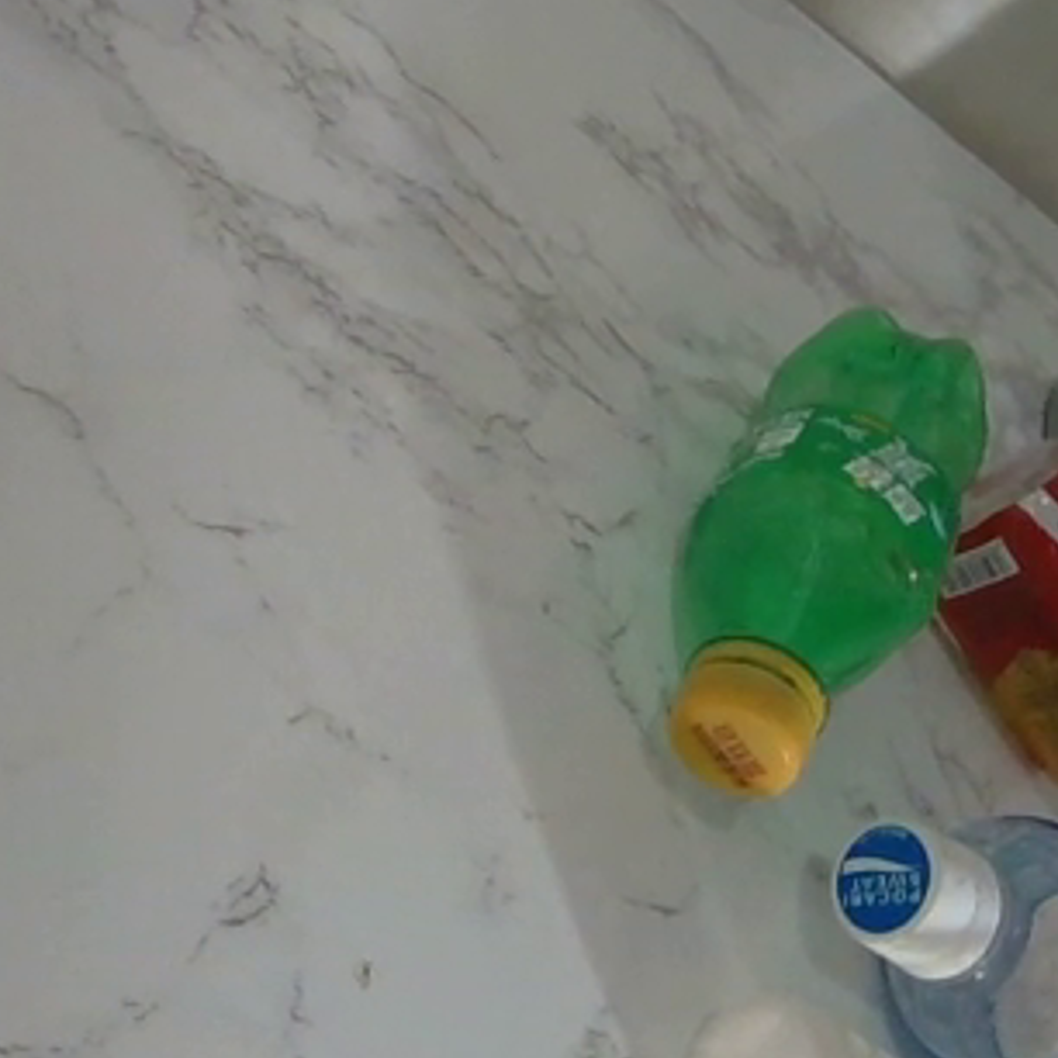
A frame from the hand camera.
<question>If the hand sits mid-frame, which side of it, right or left, has less room to spare because of the blue-capped bottle seen at x=966, y=911?</question>
<answer>Right</answer>
<question>Is the pixel column number of the blue-capped bottle seen at x=966, y=911 lower than that of the image's centre column?</question>
<answer>No</answer>
